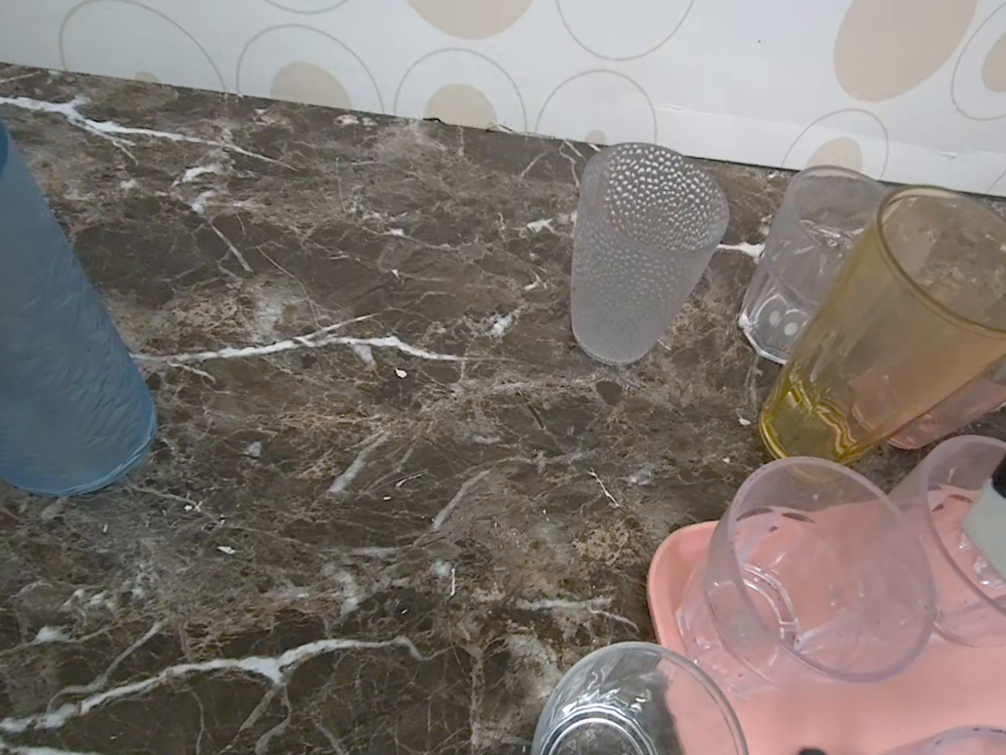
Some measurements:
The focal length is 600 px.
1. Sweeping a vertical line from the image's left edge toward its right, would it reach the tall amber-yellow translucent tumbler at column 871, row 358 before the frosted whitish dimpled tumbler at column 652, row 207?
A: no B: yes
A
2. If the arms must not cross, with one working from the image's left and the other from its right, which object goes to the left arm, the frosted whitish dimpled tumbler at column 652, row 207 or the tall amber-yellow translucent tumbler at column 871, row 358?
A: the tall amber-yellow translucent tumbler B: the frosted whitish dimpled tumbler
B
